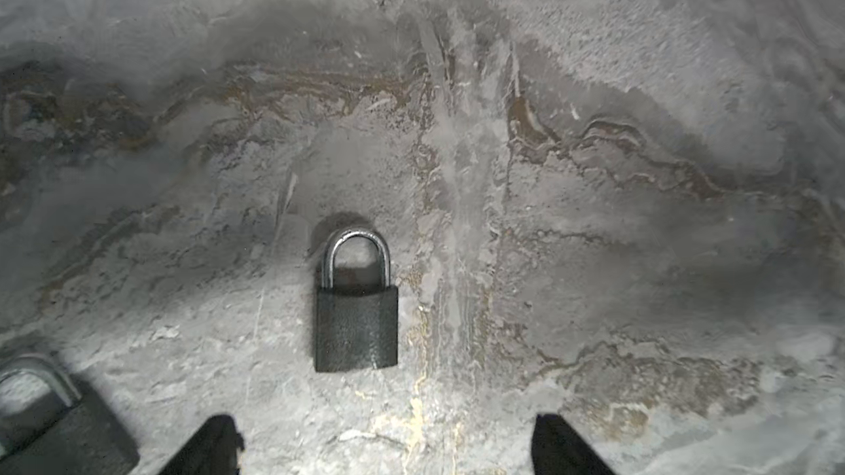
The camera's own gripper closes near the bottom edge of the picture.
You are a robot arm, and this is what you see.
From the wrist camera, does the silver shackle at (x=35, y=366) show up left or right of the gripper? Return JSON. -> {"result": "left"}
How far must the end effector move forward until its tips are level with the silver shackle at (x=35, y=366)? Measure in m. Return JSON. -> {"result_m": 0.043}
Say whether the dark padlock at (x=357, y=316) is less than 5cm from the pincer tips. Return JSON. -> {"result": false}
